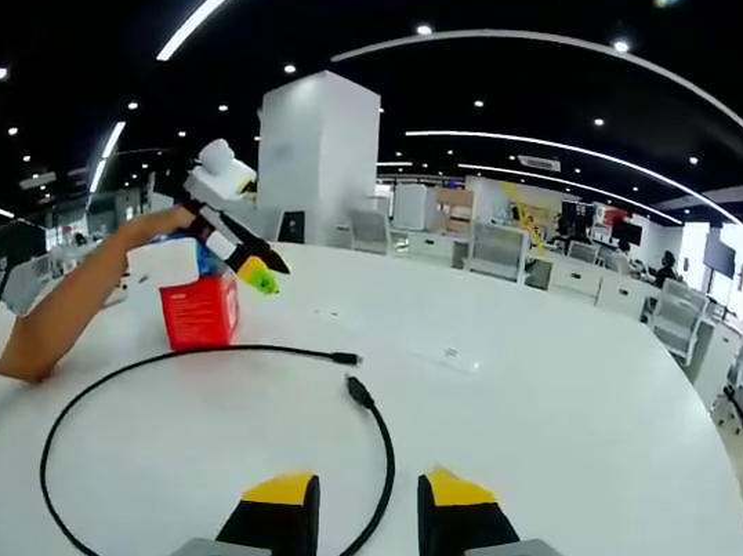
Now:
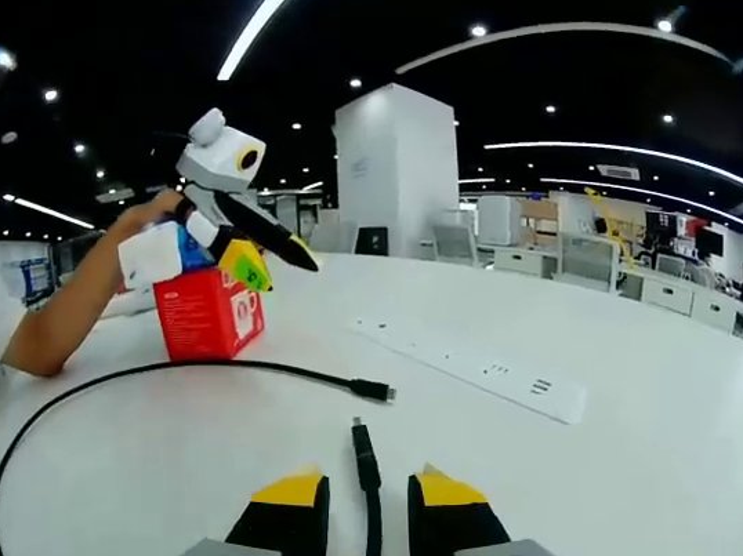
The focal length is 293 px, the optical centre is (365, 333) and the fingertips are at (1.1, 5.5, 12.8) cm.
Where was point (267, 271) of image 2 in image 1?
[275, 279]
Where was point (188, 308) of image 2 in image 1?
[194, 307]
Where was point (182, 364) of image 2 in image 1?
[184, 353]
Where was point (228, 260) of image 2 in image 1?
[245, 271]
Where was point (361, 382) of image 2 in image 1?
[338, 354]
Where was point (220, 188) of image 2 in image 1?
[225, 209]
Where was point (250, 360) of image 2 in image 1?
[242, 344]
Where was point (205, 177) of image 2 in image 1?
[217, 201]
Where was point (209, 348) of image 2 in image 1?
[209, 338]
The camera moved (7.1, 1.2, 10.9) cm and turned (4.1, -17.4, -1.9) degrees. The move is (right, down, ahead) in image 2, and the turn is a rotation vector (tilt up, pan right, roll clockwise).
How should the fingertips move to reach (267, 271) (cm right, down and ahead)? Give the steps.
Same point in image 1: (275, 279)
Lens distortion: small
Corrected for the turn = (275, 279) rotated by (-4.1, 17.4, 1.9) degrees = (368, 301)
Disparity in x = 368 − 267 = 101 px
Pixels from centre = 368 − 365 = 3 px
Depth = (focal length × move right − pixels from centre × move ahead) ÷ disparity = (293 × 7.1 − 3 × 10.9) ÷ 101 = (2080.3 − 32.7) ÷ 101 = 2047.6 ÷ 101 = 20.3 cm
Right of the camera ≈ -7.2 cm
Down from the camera ≈ -4.6 cm
Offset = (right, down, depth) − fingertips = (-7.2, -4.6, 20.3) − (1.1, 5.5, 12.8) = (-8.3, -10.1, 7.5) cm
Between the fingers? no
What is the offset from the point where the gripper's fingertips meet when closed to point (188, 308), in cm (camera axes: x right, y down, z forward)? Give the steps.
Same point in image 1: (194, 307)
Lens distortion: large, but it mostly cancels out here
Corrected for the turn = (194, 307) rotated by (-4.1, 17.4, 1.9) degrees = (299, 326)
Disparity in x = 299 − 188 = 111 px
Pixels from centre = 299 − 365 = -66 px
Depth = (focal length × move right − pixels from centre × move ahead) ÷ disparity = (293 × 7.1 − (-66) × 10.9) ÷ 111 = (2080.3 − (-719.4)) ÷ 111 = 2799.7 ÷ 111 = 25.2 cm
Right of the camera ≈ -17.5 cm
Down from the camera ≈ -2.5 cm
Offset = (right, down, depth) − fingertips = (-17.5, -2.5, 25.2) − (1.1, 5.5, 12.8) = (-18.6, -8.0, 12.4) cm
Between the fingers? no
